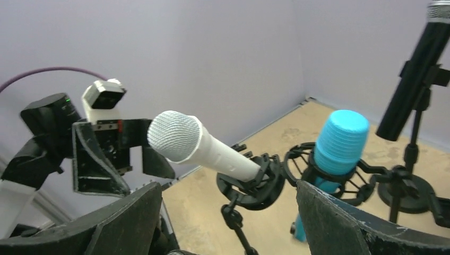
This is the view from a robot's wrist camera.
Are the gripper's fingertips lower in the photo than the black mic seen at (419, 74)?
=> Yes.
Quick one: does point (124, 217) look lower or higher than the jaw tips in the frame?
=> Point (124, 217) is lower in the frame.
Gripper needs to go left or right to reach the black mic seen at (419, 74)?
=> Pretty sure it's right.
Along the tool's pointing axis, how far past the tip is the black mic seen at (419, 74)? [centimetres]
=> The black mic seen at (419, 74) is 21.6 cm ahead.
